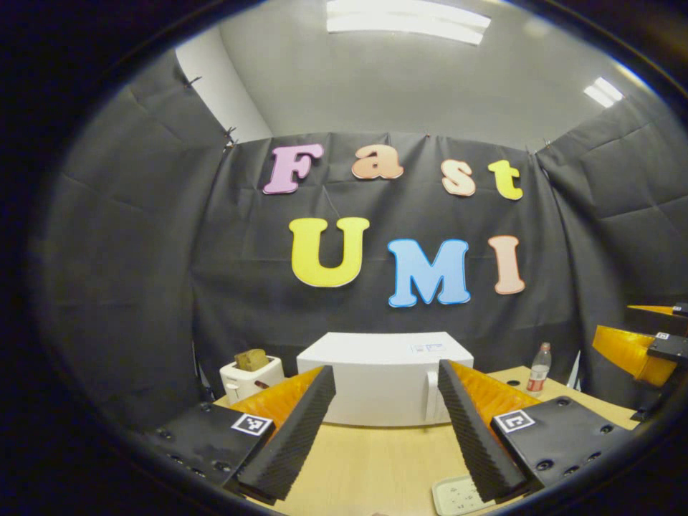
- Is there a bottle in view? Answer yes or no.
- Yes
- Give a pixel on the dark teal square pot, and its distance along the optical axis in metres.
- Can't see any dark teal square pot
